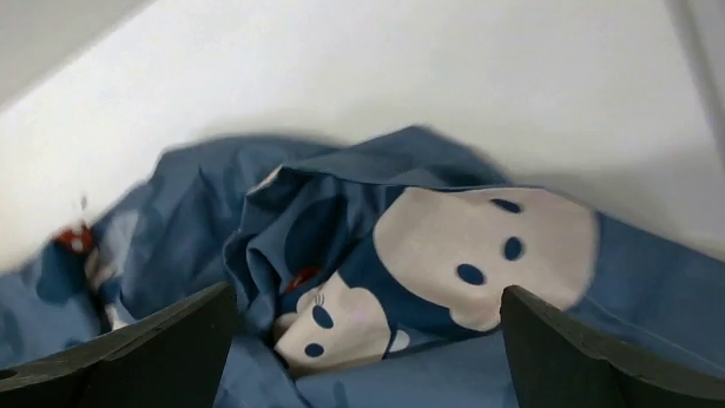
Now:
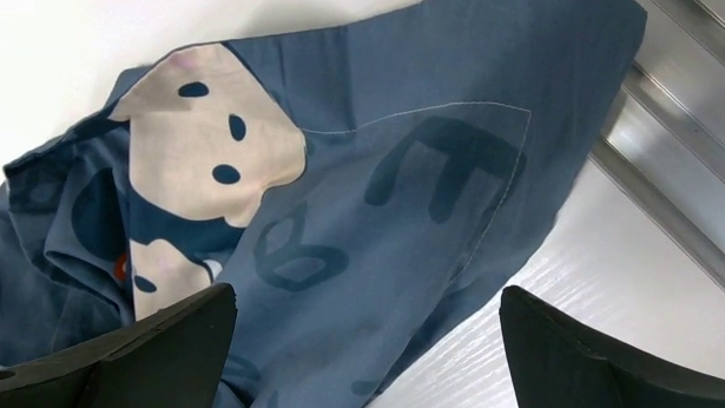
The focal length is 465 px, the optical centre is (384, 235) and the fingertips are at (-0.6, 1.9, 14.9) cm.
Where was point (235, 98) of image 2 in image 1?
[540, 233]
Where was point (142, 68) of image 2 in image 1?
[435, 134]
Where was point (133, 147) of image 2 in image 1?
[396, 205]
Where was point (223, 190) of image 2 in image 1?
[455, 283]
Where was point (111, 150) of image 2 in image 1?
[364, 189]
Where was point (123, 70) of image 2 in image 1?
[411, 124]
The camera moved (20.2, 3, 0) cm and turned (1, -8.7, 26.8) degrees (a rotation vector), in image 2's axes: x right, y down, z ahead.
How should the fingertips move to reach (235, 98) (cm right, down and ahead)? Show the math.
Same point in image 1: (540, 233)
Lens distortion: small
Without the rotation = (540, 233) rotated by (-1, 8.7, -26.8) degrees = (603, 150)
Disparity in x = 603 − 235 = 368 px
Pixels from centre = 603 − 384 = 219 px
Depth = (focal length × move right − pixels from centre × move ahead) ÷ disparity = (465 × 20.2 − 219 × 0) ÷ 368 = (9393 − 0) ÷ 368 = 9393 ÷ 368 = 25.5 cm
Right of the camera = (x − centre x) × depth ÷ focal length = (235 − 384) × 25.5 ÷ 465 = -8.2 cm
Down from the camera = (y − centre y) × depth ÷ focal length = (98 − 235) × 25.5 ÷ 465 = -7.5 cm
Offset = (right, down, depth) − fingertips = (-8.2, -7.5, 25.5) − (-0.6, 1.9, 14.9) = (-7.6, -9.4, 10.6) cm
Is that point where the fingertips would close? no
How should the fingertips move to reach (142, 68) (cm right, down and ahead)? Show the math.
Same point in image 1: (435, 134)
Lens distortion: small
Without the rotation = (435, 134) rotated by (-1, 8.7, -26.8) degrees = (454, 112)
Disparity in x = 454 − 142 = 312 px
Pixels from centre = 454 − 384 = 70 px
Depth = (focal length × move right − pixels from centre × move ahead) ÷ disparity = (465 × 20.2 − 70 × 0) ÷ 312 = (9393 − 0) ÷ 312 = 9393 ÷ 312 = 30.1 cm
Right of the camera ≈ -15.9 cm
Down from the camera ≈ -11.0 cm
Offset = (right, down, depth) − fingertips = (-15.9, -11.0, 30.1) − (-0.6, 1.9, 14.9) = (-15.3, -12.9, 15.2) cm
Is that point where the fingertips would close? no
